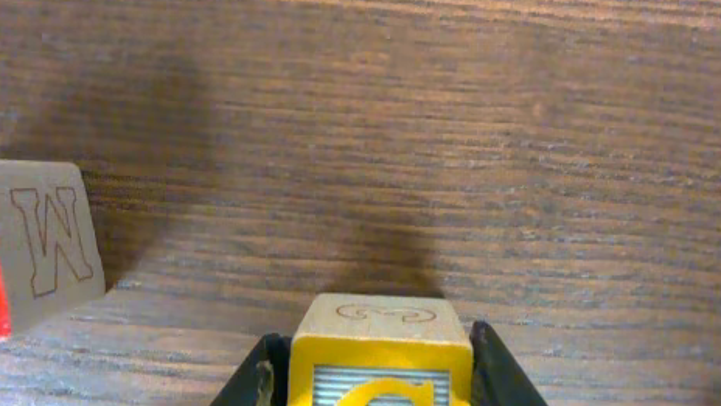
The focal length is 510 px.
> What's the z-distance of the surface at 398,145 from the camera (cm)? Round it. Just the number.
11
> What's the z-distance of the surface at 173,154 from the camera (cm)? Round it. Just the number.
12
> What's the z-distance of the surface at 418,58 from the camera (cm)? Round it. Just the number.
11
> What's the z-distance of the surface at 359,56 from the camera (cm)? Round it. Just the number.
11
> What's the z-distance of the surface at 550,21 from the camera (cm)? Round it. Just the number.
11
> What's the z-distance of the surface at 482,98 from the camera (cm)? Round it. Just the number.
11
